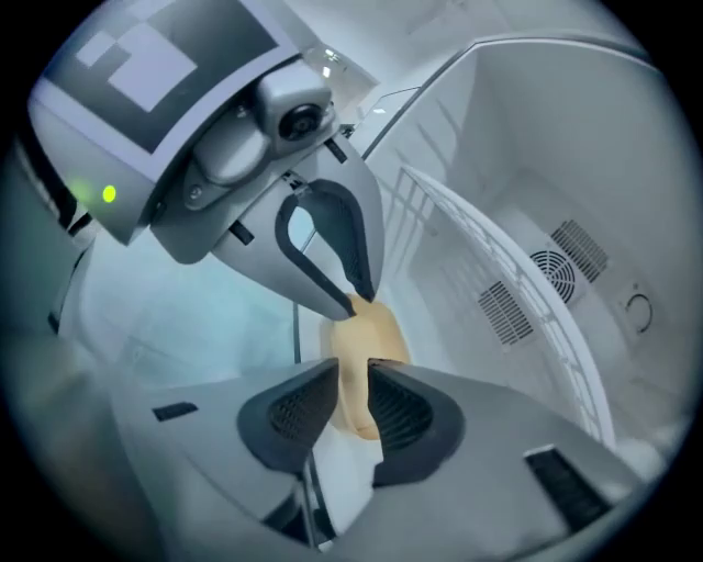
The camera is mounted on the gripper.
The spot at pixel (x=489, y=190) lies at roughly 21.6 cm from the camera.
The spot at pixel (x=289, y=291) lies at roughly 10.2 cm from the camera.
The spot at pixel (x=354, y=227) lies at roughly 11.1 cm from the camera.
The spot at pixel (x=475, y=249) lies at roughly 23.9 cm from the camera.
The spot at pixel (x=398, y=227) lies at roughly 25.7 cm from the camera.
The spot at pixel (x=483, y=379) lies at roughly 18.0 cm from the camera.
